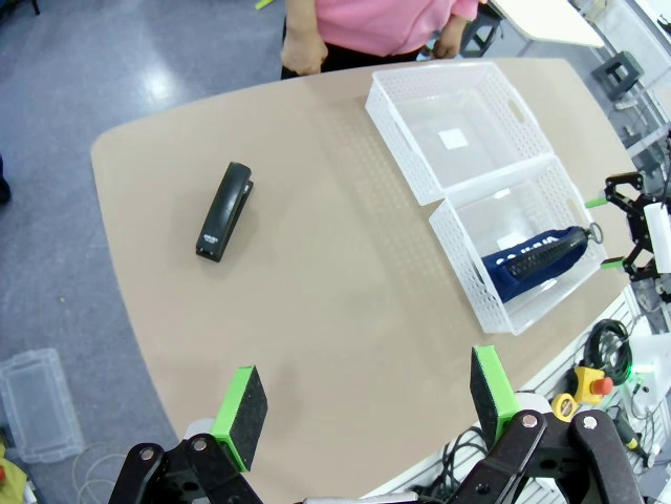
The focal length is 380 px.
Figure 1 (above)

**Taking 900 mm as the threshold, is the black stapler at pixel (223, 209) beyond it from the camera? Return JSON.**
{"value": false}

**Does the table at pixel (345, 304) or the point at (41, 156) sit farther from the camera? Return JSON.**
{"value": "point at (41, 156)"}

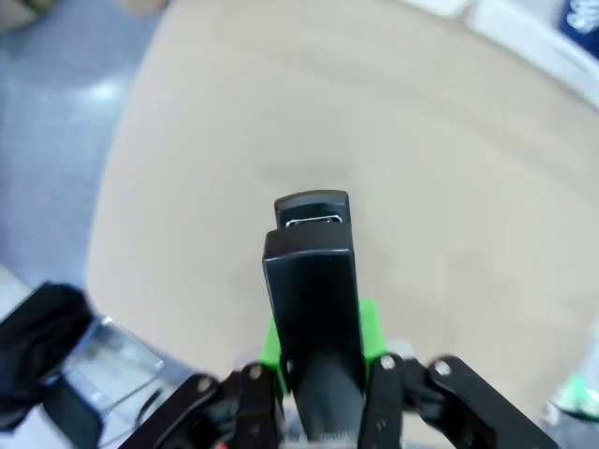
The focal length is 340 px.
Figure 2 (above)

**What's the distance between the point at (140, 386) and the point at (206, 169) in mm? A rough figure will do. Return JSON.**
{"value_mm": 1561}

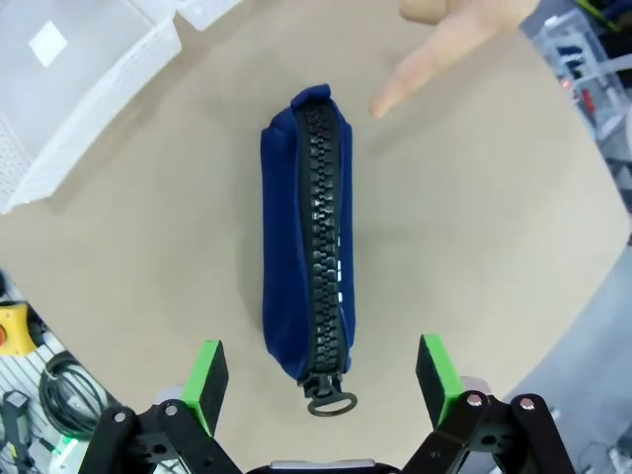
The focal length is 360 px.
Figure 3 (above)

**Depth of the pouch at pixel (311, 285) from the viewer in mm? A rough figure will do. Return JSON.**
{"value_mm": 221}

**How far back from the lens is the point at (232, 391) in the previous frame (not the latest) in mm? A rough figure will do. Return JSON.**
{"value_mm": 98}

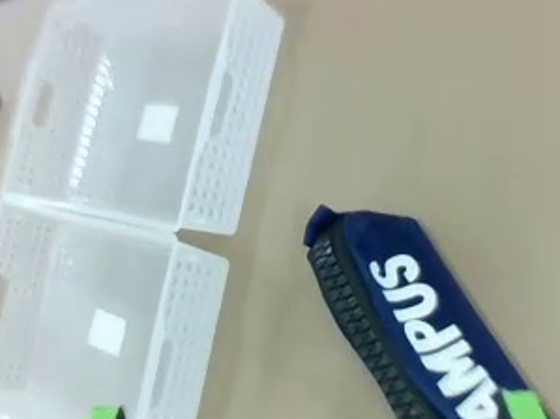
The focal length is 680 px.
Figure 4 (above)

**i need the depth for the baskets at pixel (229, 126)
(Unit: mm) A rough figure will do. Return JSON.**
{"value_mm": 533}

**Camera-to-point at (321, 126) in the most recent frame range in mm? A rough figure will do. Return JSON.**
{"value_mm": 532}

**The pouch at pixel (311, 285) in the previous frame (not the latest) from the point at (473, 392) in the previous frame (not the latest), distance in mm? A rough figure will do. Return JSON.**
{"value_mm": 137}

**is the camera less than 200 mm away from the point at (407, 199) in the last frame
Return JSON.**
{"value": false}

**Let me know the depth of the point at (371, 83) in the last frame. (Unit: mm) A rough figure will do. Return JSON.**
{"value_mm": 510}

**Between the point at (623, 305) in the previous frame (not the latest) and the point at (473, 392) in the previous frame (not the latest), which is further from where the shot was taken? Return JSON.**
{"value": "point at (623, 305) in the previous frame (not the latest)"}

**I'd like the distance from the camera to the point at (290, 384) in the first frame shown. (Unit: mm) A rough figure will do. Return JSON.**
{"value_mm": 442}

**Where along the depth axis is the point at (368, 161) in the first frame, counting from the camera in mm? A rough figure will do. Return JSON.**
{"value_mm": 565}

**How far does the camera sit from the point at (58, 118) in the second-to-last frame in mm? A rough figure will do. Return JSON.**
{"value_mm": 271}

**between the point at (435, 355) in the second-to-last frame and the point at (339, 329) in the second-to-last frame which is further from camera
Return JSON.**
{"value": "point at (339, 329) in the second-to-last frame"}

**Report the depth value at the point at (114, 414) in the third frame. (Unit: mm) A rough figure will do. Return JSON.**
{"value_mm": 86}

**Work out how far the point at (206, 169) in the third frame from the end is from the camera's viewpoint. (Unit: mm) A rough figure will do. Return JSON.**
{"value_mm": 313}

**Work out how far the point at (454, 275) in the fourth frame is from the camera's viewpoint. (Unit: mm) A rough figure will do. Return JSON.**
{"value_mm": 437}

